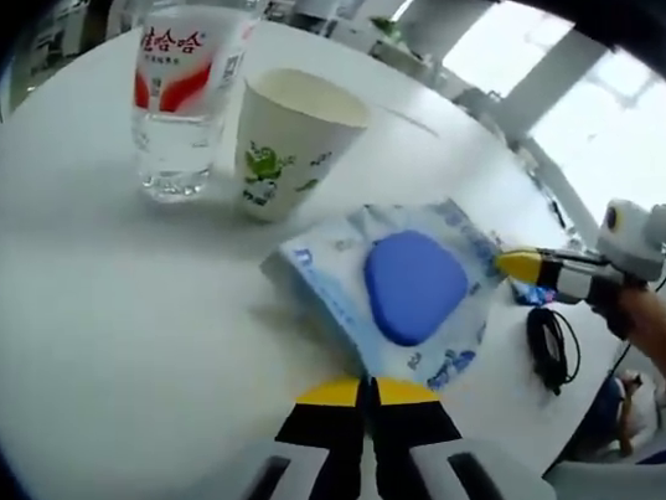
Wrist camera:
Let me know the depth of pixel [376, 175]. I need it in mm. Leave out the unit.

254

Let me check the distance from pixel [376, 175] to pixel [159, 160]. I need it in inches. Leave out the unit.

8

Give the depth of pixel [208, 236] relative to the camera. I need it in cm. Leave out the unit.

14

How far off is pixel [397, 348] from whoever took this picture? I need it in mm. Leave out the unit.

144

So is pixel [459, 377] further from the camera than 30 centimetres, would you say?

no

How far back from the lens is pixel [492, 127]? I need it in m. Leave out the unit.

1.62

